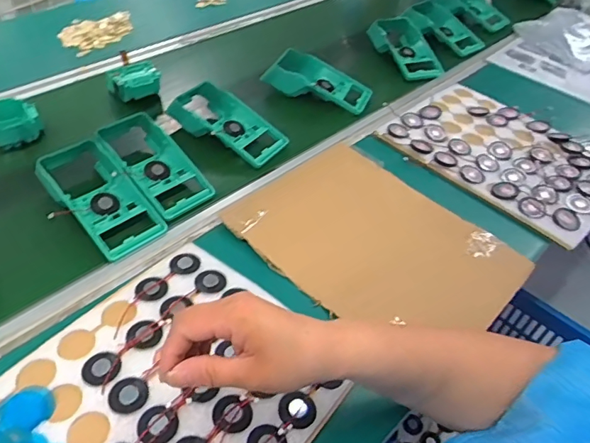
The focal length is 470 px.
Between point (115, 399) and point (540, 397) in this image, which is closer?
point (540, 397)

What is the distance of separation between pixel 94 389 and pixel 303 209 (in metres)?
0.48

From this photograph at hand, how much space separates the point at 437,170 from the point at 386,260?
0.17m

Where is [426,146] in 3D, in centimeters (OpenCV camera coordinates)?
(20.7, -11.8, 74.0)

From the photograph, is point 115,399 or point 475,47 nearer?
point 115,399

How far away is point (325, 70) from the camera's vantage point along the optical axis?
86.4cm

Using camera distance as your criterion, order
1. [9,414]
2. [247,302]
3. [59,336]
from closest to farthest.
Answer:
[247,302], [9,414], [59,336]

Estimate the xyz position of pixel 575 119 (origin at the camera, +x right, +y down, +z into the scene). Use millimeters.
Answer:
(570, -207, 963)

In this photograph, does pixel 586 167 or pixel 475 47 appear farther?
pixel 475 47

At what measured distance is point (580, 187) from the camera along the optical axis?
2.288 feet

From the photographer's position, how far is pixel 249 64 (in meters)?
1.78

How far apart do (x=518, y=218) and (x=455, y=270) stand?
0.12 metres

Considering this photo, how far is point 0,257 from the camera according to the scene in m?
0.55

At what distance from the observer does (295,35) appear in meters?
1.67

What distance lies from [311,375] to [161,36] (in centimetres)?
160.2

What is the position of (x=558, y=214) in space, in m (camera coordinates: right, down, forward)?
(0.360, -0.010, 0.646)

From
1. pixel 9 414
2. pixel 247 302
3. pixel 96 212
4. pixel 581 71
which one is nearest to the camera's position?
pixel 247 302

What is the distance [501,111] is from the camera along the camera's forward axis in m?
0.84

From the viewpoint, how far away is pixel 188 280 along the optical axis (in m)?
0.51

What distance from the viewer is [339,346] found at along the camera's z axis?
32.4 centimetres

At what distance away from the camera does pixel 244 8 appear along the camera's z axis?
4.913 feet

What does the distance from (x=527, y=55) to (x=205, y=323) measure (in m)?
1.03

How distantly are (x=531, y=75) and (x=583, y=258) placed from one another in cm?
106.4
